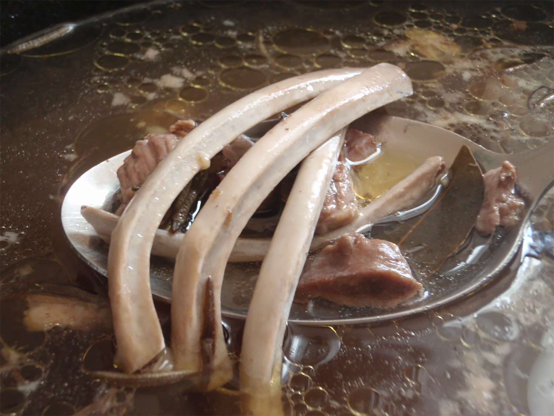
Query: depth from camera for the long curved bone at (261,244)
Give it in centimetres.
Result: about 17 cm
Query: depth from camera for the bay leaf
Give it in centimetres.
Result: about 18 cm
Query: depth from camera for the browned meat piece at (359,273)
Give it in centimetres.
Result: about 16 cm
Query: depth from camera for point (146,67)
Give it in centimetres.
Result: about 23 cm
